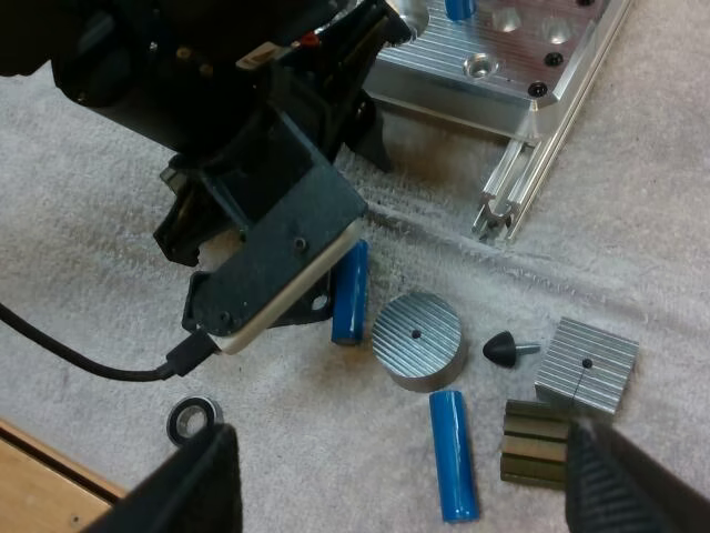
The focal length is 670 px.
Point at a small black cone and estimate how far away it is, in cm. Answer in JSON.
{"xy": [498, 351], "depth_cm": 36.4}
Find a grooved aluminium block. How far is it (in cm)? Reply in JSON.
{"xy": [586, 362], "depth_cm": 33.7}
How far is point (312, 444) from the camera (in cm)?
37.9
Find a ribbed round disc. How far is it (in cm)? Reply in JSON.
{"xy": [416, 339], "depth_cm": 36.2}
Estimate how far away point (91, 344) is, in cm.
43.9
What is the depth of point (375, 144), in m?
0.386
